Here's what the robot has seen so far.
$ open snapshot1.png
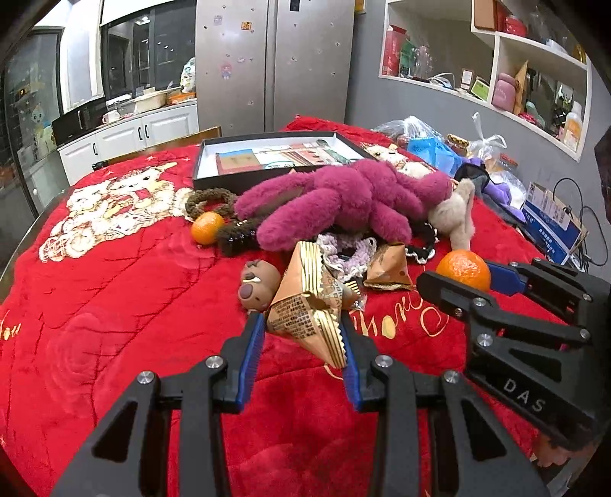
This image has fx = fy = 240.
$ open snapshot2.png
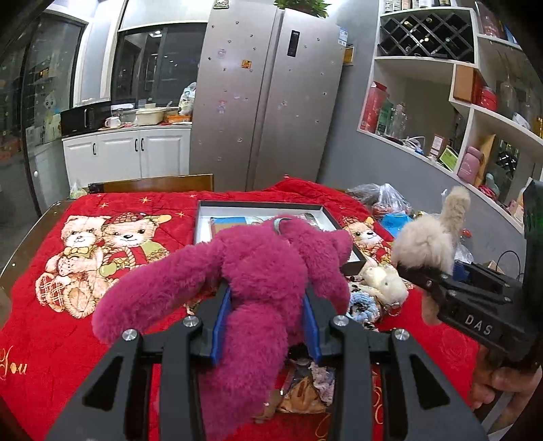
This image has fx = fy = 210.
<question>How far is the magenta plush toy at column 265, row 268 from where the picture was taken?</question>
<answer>4.1 in</answer>
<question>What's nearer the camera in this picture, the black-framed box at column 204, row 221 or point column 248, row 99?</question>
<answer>the black-framed box at column 204, row 221</answer>
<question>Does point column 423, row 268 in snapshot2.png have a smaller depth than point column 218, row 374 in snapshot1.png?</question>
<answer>no</answer>
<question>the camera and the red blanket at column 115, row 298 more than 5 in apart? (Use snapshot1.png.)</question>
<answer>yes</answer>
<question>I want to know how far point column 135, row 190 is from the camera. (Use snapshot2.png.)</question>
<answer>23.3 in</answer>
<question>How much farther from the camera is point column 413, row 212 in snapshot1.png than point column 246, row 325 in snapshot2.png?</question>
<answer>6.7 in</answer>
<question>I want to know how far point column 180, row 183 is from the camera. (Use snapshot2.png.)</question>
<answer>24.5 in</answer>
